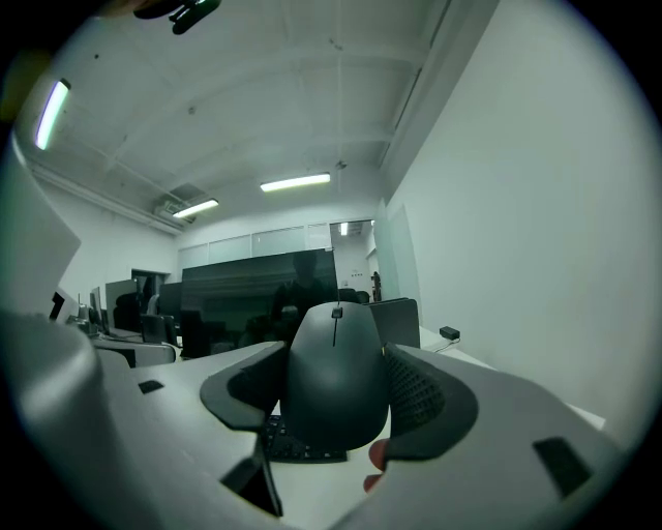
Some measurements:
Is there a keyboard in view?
Yes, a black one.
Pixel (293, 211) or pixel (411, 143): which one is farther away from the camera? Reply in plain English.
Checking pixel (293, 211) against pixel (411, 143), the farther from the camera turns out to be pixel (293, 211).
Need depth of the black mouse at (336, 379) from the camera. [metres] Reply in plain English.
The image puts the black mouse at (336, 379) at a depth of 0.07 metres.
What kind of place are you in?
You are in an office with white walls, desks and monitors.
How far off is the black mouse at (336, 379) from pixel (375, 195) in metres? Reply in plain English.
Pixel (375, 195) and the black mouse at (336, 379) sit about 4.12 metres from each other.
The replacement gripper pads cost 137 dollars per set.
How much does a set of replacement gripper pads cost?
137 dollars
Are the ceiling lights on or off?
The ceiling lights are on.
